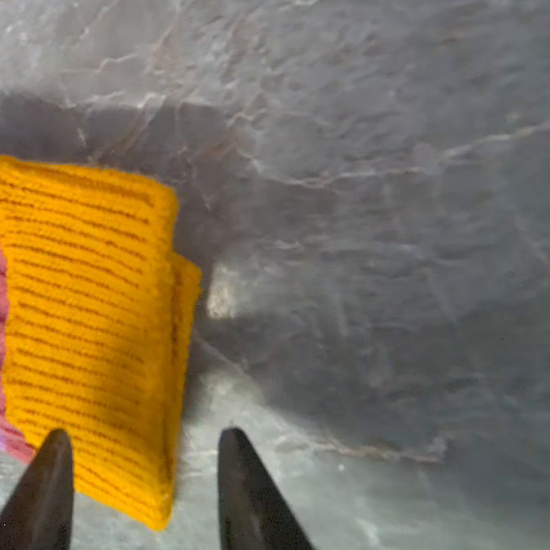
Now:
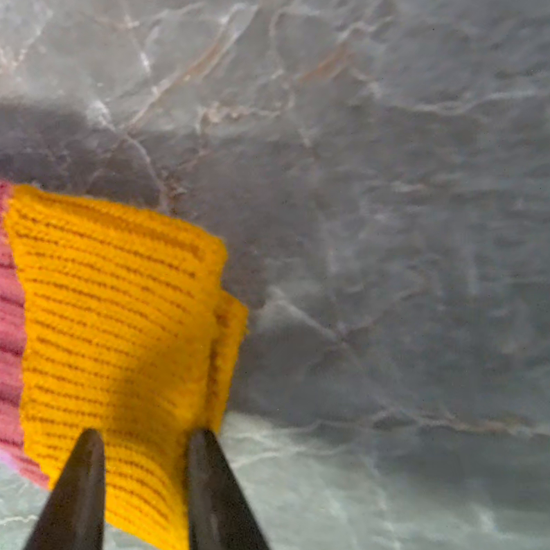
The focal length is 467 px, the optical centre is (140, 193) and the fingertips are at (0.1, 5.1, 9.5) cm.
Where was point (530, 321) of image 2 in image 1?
[389, 360]
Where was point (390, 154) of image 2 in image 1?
[272, 218]
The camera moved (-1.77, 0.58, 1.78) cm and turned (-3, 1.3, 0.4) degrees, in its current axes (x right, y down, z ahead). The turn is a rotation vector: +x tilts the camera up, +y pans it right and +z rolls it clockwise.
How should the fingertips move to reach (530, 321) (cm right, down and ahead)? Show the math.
In image 1: (389, 360)
Lens distortion: small
With the camera's turn undone = (389, 360) rotated by (3, -1.3, -0.4) degrees = (373, 330)
Shift in x = 373 - 530 = -157 px
Pixels from centre = 373 - 140 = 233 px
Depth = (focal length × move right - pixels from centre × move ahead) / shift = (467 × (-1.77) - 233 × 1.78) / (-157) = (-826.59 - 414.74) / (-157) = -1241.33 / (-157) = 7.9 cm
Right of the camera ≈ 6.6 cm
Down from the camera ≈ 2.0 cm
From the fingertips = (right, down, depth) - fingertips = (6.6, 2.0, 7.9) - (0.1, 5.1, 9.5) = (6.5, -3.1, -1.6) cm
If I closed now, would that point be between the fingertips? no
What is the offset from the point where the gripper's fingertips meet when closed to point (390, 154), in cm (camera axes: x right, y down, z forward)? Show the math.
In image 1: (272, 218)
Lens distortion: small
With the camera's turn undone = (272, 218) rotated by (3, -1.3, -0.4) degrees = (261, 193)
Shift in x = 261 - 390 = -129 px
Pixels from centre = 261 - 140 = 121 px
Depth = (focal length × move right - pixels from centre × move ahead) / shift = (467 × (-1.77) - 121 × 1.78) / (-129) = (-826.59 - 215.38) / (-129) = -1041.97 / (-129) = 8.1 cm
Right of the camera = (x - centre x) × depth / focal length = (390 - 140) × 8.1 / 467 = 4.3 cm
Down from the camera = (y - centre y) × depth / focal length = (154 - 193) × 8.1 / 467 = -0.7 cm
From the fingertips = (right, down, depth) - fingertips = (4.3, -0.7, 8.1) - (0.1, 5.1, 9.5) = (4.2, -5.8, -1.4) cm
If I closed now, would that point be between the fingertips? no
